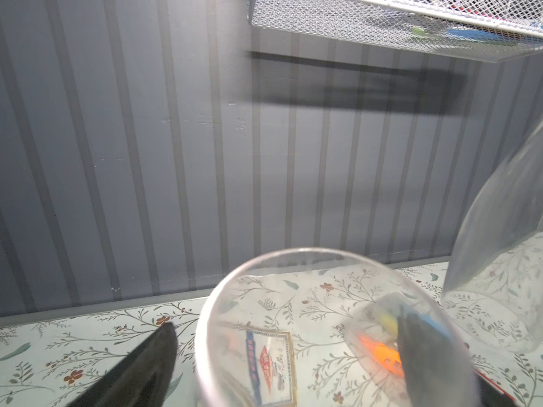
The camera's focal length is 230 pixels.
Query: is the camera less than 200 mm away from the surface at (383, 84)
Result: Nope
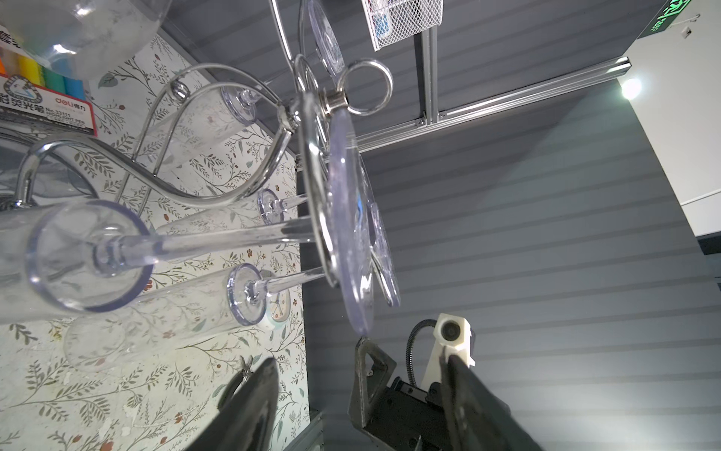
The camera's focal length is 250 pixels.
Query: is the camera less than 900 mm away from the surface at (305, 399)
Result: Yep
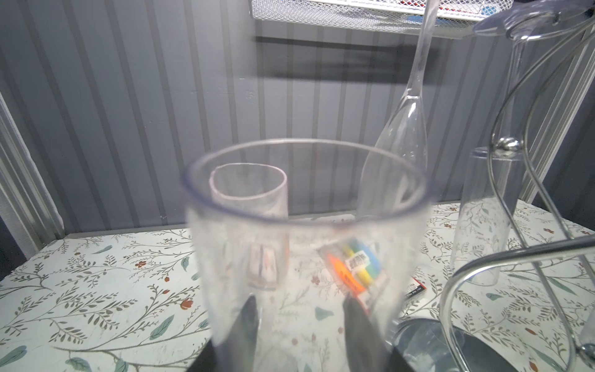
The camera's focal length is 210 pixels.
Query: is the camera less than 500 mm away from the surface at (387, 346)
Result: Yep
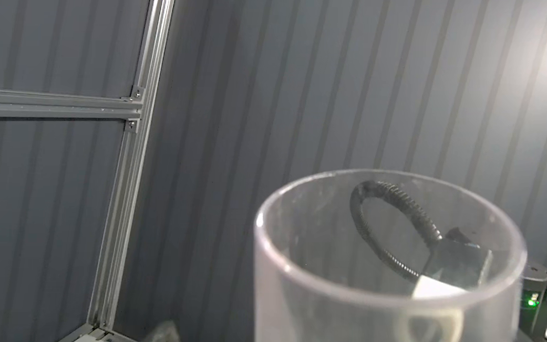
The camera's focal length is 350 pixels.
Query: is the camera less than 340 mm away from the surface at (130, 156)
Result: Nope
